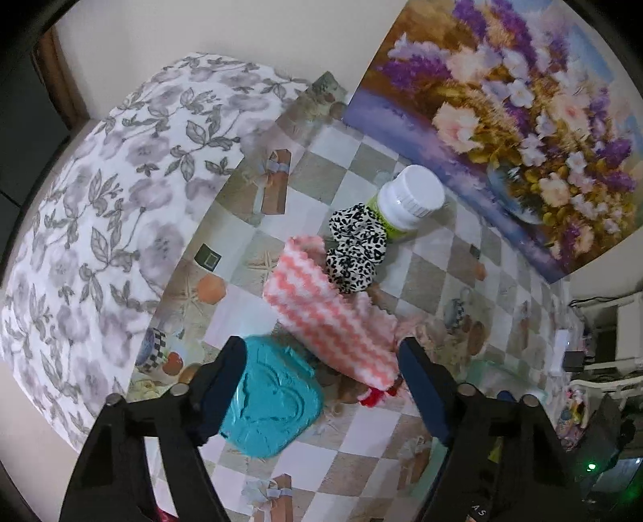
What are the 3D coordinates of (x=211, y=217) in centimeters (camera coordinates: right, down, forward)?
(-11.1, -6.0, 23.0)

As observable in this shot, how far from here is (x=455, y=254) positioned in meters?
0.324

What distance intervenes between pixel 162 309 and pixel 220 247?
88 millimetres

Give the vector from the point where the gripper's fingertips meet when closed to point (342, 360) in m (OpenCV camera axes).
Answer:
(0.022, 0.048, 0.100)

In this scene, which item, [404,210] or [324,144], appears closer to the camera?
[404,210]

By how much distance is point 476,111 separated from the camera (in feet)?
0.749

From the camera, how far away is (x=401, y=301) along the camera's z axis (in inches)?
11.33

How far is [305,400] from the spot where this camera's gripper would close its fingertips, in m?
0.060

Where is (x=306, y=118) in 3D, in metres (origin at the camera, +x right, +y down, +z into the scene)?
(-0.019, -0.225, 0.301)

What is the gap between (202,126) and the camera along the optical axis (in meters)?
0.271

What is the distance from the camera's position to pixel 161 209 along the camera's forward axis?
0.238m

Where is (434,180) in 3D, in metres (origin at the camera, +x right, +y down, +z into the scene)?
(0.111, -0.093, 0.209)

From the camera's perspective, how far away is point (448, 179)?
1.108ft

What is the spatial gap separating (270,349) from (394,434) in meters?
0.215

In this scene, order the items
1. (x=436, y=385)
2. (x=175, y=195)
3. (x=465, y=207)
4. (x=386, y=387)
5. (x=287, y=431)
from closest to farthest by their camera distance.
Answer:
(x=436, y=385), (x=287, y=431), (x=386, y=387), (x=175, y=195), (x=465, y=207)

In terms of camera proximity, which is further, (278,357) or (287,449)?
(287,449)

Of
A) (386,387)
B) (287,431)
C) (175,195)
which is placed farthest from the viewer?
(175,195)

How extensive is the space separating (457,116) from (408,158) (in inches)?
4.32

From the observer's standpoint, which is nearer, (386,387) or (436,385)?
(436,385)

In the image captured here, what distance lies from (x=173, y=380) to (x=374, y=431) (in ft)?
0.766

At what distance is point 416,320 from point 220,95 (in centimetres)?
43.1

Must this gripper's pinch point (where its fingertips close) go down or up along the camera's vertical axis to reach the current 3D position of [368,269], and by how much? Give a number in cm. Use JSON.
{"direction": "up", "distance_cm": 4.1}

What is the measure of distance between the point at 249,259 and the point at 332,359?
133 millimetres

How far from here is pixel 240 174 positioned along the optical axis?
0.811ft

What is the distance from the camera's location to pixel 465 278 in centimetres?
32.0

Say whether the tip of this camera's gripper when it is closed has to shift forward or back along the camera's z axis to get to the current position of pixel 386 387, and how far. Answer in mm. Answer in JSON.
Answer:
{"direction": "forward", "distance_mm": 83}

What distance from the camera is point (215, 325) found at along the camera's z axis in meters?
0.229
